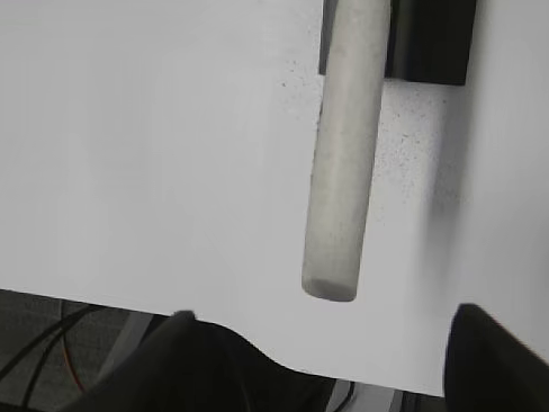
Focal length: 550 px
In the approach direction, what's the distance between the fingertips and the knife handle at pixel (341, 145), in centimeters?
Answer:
5.8
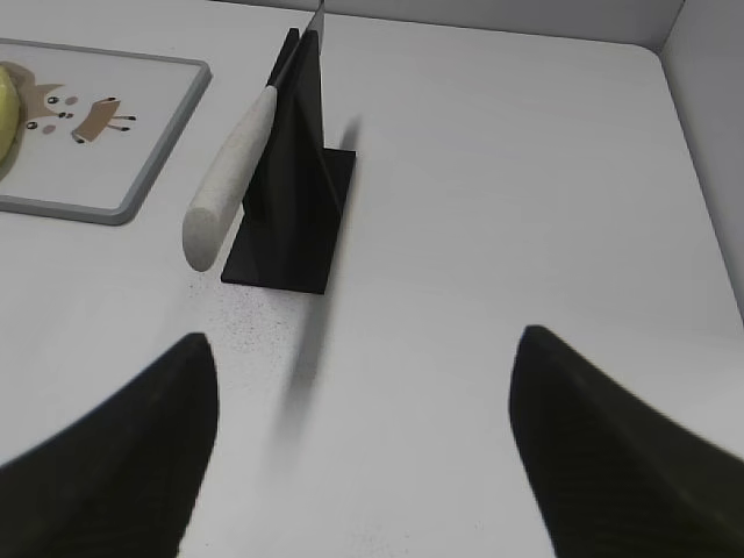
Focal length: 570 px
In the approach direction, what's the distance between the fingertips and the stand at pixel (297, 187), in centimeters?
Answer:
30.2
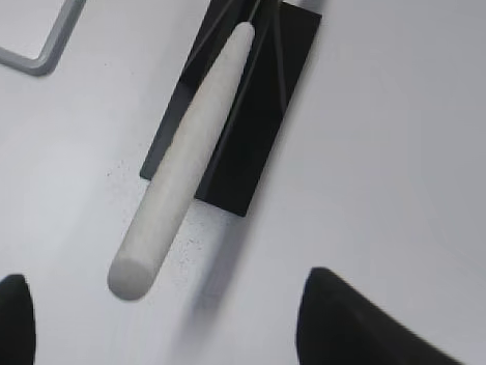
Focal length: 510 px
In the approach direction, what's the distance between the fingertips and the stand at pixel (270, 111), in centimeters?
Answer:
24.3
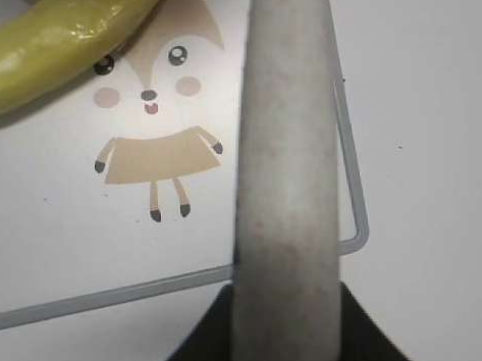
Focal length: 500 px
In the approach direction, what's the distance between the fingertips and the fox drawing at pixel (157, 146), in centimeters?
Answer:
16.5
